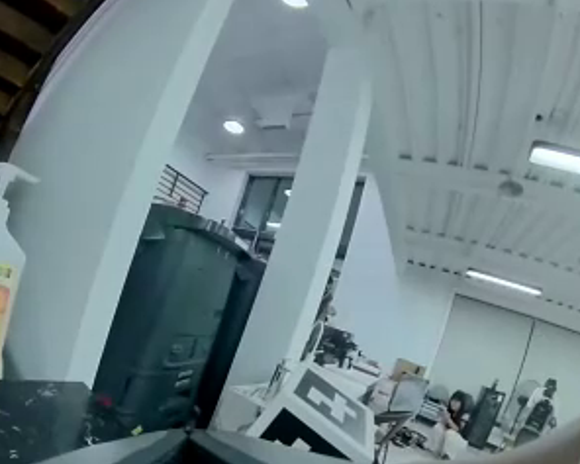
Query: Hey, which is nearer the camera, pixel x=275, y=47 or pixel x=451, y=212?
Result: pixel x=275, y=47
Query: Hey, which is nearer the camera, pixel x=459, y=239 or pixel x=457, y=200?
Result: pixel x=457, y=200
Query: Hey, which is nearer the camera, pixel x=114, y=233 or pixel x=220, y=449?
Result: pixel x=220, y=449
